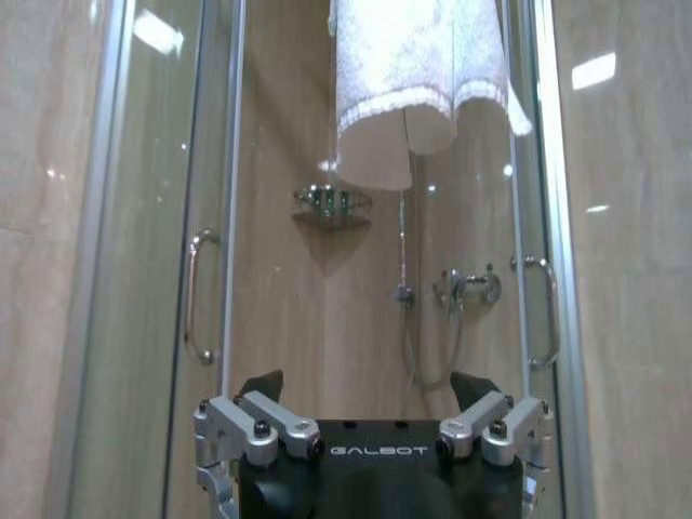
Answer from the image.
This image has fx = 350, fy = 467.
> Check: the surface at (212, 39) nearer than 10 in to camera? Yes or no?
no
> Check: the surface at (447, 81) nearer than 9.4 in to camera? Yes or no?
no
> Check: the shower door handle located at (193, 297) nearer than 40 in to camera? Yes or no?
yes
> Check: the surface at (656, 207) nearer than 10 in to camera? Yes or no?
no
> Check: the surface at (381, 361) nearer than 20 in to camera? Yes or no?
no
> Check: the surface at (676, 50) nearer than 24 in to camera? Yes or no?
no
